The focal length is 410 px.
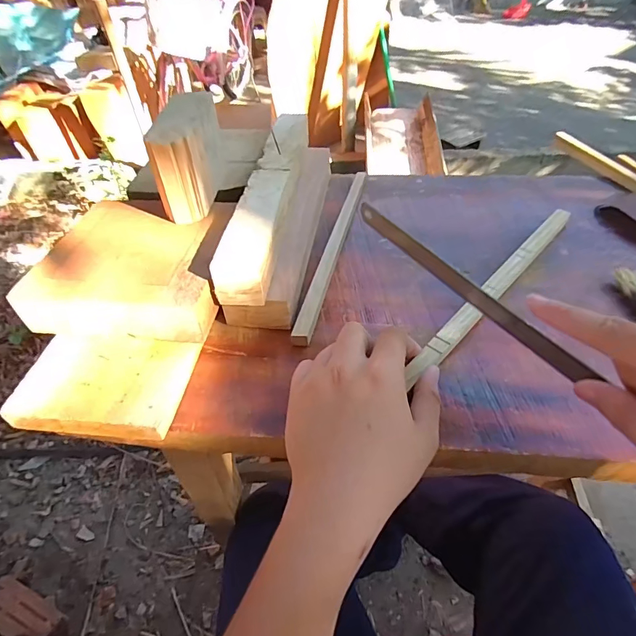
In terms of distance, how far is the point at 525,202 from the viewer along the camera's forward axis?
1.630 ft

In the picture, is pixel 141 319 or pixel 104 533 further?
pixel 104 533

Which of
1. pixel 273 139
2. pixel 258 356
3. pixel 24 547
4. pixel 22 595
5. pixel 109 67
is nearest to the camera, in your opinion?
pixel 258 356

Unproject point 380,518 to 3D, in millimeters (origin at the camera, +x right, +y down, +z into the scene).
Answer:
(35, 112, 228)

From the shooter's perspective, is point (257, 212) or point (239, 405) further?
point (257, 212)

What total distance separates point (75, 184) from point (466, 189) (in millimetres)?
2346

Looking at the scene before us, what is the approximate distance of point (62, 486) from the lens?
115.7 cm

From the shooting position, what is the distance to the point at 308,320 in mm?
347

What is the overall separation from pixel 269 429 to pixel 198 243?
171 mm

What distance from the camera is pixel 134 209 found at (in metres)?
0.391

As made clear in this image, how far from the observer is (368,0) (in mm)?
2010

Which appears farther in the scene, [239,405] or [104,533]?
[104,533]

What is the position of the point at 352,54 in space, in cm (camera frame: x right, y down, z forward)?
(17.2, -131.8, 203.5)

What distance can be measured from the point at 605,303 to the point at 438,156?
74.58 inches

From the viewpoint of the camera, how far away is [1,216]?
2.101m

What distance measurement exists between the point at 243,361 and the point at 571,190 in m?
0.462

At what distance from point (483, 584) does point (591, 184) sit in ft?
1.796

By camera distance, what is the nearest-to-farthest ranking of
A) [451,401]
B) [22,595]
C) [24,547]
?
[451,401]
[22,595]
[24,547]

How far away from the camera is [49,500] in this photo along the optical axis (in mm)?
1128

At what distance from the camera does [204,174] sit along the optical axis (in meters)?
0.366

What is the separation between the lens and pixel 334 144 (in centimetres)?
246.9

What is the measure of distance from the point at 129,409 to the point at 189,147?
0.687 ft

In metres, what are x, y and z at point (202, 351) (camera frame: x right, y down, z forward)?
(-0.097, 0.028, 0.340)
